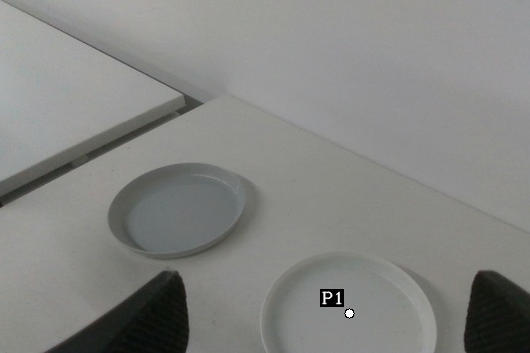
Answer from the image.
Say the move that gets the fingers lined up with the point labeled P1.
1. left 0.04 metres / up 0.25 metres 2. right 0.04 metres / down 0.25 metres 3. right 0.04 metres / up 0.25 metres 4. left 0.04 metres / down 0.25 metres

2

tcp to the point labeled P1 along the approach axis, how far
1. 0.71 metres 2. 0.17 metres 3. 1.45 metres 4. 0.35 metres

4

